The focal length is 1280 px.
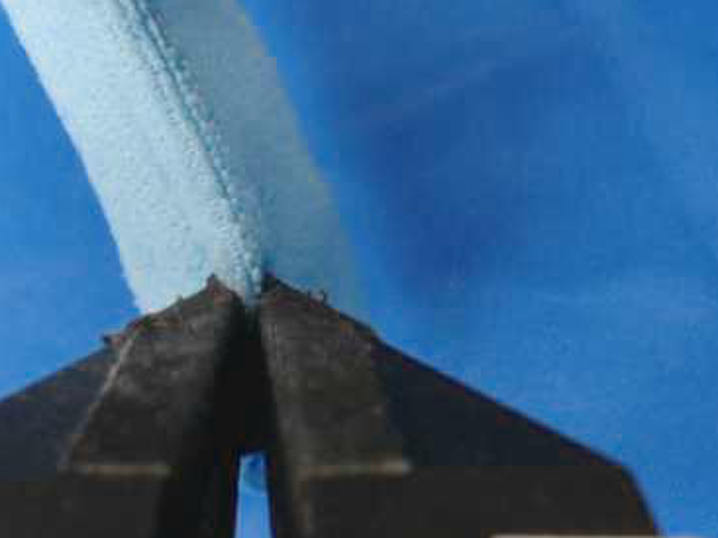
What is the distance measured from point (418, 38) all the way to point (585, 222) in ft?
0.21

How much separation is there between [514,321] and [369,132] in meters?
0.06

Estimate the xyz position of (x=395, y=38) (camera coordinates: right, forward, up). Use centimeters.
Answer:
(1.0, 33.8, 6.1)

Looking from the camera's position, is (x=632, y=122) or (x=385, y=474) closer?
(x=385, y=474)

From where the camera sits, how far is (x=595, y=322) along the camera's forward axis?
1.040 feet

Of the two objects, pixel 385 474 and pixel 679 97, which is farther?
pixel 679 97

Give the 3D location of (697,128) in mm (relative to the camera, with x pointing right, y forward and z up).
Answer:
(86, 330, 36)

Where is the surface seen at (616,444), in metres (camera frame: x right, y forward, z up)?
(0.061, 0.309, -0.042)

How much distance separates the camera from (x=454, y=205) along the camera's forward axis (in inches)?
12.80

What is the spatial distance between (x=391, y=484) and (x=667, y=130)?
26.4 centimetres

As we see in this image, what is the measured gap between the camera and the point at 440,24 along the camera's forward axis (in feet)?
1.11

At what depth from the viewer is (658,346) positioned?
0.32 m

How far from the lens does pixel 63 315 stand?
1.042 ft

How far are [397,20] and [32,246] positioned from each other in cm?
11.2

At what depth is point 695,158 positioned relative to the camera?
1.077ft

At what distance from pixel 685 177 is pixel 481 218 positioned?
5.2 cm

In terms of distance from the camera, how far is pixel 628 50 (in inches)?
13.25

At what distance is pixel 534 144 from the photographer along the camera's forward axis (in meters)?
0.33

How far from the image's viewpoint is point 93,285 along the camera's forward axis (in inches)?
12.59

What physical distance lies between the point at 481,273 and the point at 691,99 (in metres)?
0.07
